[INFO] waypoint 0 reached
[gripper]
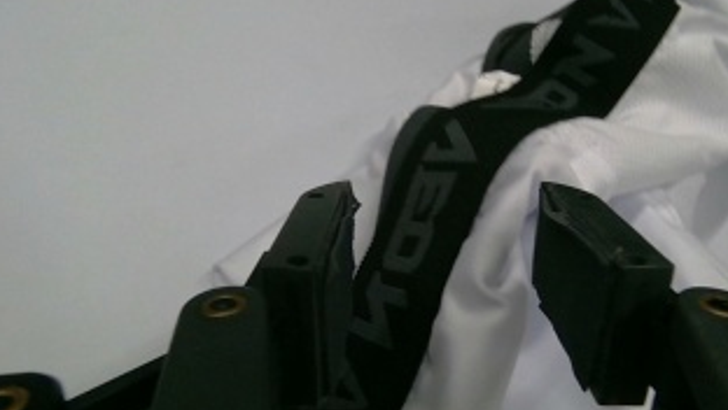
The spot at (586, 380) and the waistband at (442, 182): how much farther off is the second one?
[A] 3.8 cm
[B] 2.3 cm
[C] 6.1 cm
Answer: C
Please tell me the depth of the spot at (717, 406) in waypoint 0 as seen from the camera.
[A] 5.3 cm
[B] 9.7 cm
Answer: A
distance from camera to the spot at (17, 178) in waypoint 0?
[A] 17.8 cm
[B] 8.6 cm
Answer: A
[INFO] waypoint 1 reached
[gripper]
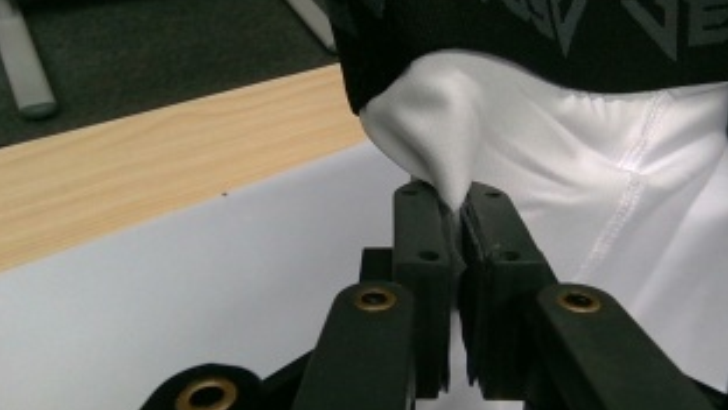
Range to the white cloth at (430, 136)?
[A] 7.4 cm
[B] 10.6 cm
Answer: B
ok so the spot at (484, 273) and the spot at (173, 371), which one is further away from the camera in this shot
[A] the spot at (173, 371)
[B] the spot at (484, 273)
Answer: A
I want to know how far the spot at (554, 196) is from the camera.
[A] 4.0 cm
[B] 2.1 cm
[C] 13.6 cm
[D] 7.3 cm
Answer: C
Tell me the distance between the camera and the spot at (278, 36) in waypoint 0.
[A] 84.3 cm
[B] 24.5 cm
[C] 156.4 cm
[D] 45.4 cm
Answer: B
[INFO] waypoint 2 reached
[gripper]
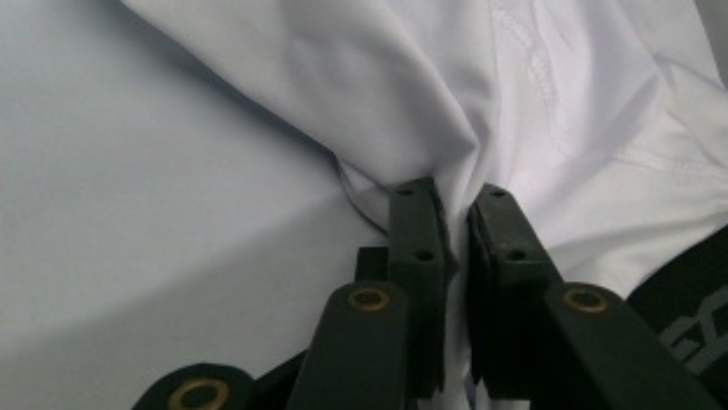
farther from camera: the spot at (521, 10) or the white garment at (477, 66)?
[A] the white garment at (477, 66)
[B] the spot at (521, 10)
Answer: B
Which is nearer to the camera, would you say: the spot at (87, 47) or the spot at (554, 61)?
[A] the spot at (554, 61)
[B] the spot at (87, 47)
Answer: B
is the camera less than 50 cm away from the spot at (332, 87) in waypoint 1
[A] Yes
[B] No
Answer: A
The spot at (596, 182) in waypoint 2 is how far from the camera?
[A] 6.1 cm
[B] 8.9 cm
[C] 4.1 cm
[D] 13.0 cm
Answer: D
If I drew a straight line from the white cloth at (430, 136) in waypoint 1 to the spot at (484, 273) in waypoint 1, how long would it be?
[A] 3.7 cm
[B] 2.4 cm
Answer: A
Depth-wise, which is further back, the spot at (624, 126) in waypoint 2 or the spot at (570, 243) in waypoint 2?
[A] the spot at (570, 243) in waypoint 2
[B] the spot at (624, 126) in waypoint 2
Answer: B
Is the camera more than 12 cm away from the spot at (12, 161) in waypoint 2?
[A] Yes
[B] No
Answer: B
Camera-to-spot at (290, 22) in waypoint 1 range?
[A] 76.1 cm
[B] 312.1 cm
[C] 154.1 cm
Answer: C
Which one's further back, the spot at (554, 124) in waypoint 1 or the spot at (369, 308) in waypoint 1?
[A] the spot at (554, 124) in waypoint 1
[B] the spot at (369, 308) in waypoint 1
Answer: A
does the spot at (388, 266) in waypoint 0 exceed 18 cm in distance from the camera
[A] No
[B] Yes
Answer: A
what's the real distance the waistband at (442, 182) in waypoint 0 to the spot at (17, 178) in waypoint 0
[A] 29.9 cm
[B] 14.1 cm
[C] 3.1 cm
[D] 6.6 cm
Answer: B
